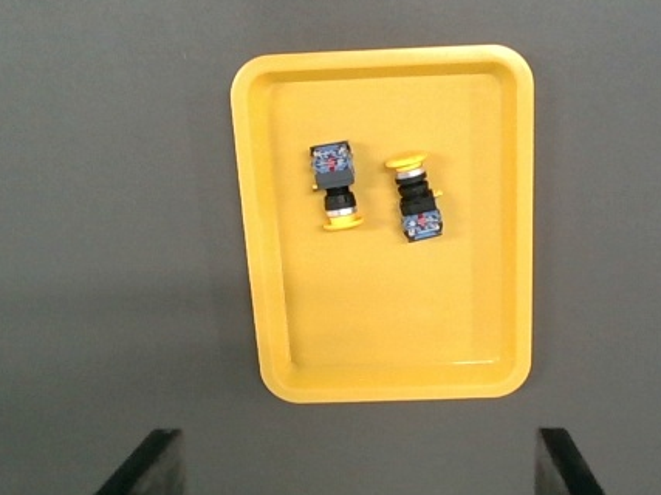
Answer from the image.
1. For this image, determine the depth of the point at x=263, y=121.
56.0 centimeters
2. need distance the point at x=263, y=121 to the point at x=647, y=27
35.6 centimeters
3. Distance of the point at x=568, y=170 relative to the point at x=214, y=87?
34.1 centimeters
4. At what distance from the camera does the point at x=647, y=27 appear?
50.2 centimeters
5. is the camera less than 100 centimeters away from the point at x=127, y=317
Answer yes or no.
yes
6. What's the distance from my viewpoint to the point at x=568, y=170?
54.4 centimeters
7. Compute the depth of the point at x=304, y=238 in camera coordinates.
59.2 centimeters
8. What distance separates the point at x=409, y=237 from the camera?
55.0 centimeters
